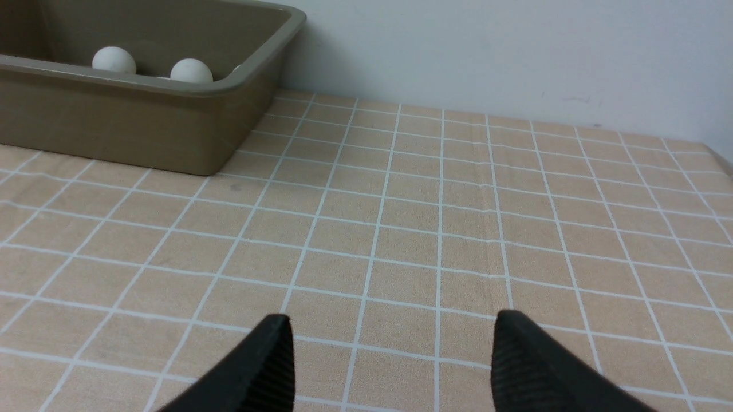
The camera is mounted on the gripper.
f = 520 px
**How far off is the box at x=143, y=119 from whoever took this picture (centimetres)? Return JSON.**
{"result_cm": 39}

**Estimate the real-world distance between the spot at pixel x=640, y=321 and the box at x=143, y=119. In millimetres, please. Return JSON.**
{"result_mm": 381}

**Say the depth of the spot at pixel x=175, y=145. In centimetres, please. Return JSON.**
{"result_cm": 41}

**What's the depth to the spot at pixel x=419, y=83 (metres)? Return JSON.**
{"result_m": 0.58}

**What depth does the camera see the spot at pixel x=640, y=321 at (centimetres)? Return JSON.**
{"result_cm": 35}

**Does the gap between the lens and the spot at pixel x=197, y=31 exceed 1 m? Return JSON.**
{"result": false}

